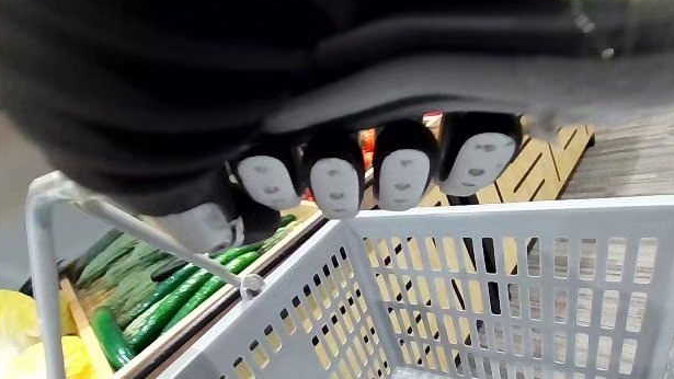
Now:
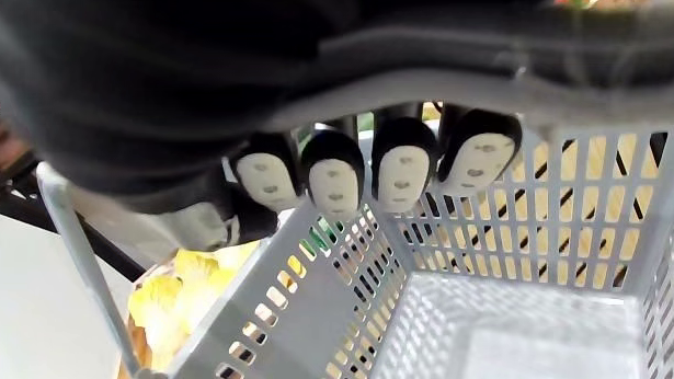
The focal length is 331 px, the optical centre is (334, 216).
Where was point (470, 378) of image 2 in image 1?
out of view
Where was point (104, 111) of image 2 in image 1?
on the gripper
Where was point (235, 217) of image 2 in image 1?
on the gripper
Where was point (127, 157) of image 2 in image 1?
on the gripper
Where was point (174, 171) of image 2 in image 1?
on the gripper
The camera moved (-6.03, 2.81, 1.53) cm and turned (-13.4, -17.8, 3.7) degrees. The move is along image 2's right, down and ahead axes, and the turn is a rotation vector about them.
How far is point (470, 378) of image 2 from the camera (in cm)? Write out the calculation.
Same point in image 1: out of view, so can't triangulate
Depth: about 28.7 cm
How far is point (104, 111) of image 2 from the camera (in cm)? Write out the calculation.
Same point in image 1: it moves with the camera, so can't triangulate
Depth: about 5.4 cm
